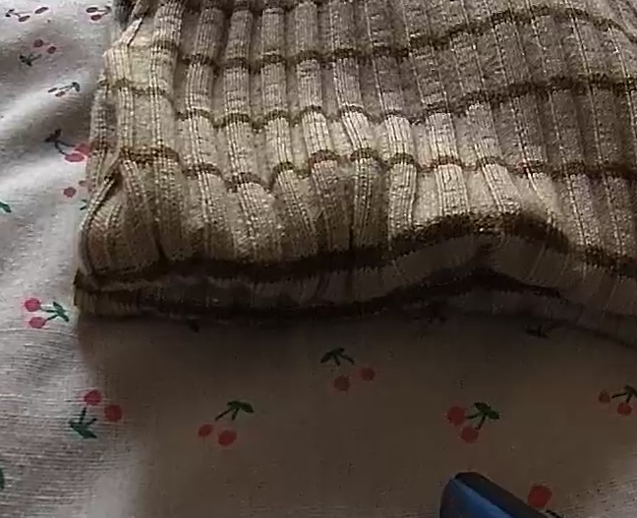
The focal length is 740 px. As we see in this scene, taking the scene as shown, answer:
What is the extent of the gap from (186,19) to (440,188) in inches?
3.84

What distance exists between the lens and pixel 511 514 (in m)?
0.116

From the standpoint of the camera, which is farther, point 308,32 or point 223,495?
point 308,32

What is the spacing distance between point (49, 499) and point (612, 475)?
0.417ft

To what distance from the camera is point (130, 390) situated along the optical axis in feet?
0.546

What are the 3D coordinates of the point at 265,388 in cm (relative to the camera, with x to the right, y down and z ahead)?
(-1.2, 3.0, 16.7)

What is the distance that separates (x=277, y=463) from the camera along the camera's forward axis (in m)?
0.154

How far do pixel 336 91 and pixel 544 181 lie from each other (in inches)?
2.48

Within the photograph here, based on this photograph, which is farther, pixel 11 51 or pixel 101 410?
pixel 11 51

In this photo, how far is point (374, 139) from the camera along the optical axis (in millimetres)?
180

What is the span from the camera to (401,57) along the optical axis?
207 millimetres

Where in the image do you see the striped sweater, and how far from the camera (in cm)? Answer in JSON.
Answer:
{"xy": [386, 117], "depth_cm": 19.3}

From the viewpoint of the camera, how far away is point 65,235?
0.199 metres

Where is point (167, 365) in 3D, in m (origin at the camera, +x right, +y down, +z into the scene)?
(-0.036, 0.025, 0.171)

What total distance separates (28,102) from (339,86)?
0.114 m

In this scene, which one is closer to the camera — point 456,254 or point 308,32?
point 456,254

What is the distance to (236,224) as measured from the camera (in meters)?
0.160

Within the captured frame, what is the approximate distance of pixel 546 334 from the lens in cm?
17.9
